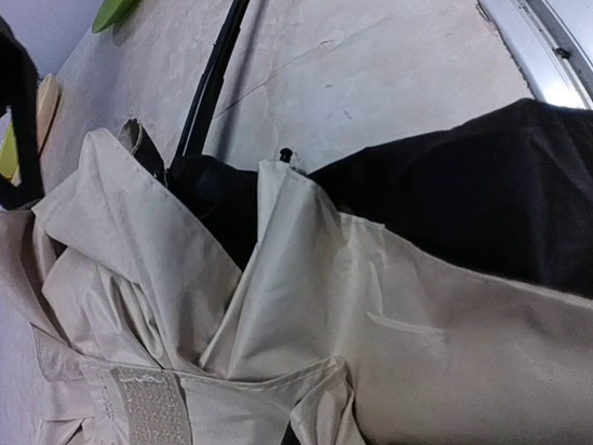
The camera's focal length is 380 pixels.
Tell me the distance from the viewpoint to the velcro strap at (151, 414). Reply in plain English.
From the viewpoint of this photo, the velcro strap at (151, 414) is 11.6cm away.
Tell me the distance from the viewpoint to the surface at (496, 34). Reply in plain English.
From the viewpoint of this photo, the surface at (496, 34) is 9.7cm away.
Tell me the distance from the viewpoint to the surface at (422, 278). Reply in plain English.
From the viewpoint of this photo, the surface at (422, 278) is 8.7cm away.
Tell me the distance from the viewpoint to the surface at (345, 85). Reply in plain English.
From the viewpoint of this photo, the surface at (345, 85) is 12.9cm away.
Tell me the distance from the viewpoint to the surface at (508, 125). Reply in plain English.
From the viewpoint of this photo, the surface at (508, 125) is 8.2cm away.
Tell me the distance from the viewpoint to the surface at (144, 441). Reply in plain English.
From the viewpoint of this photo, the surface at (144, 441) is 12.2cm away.
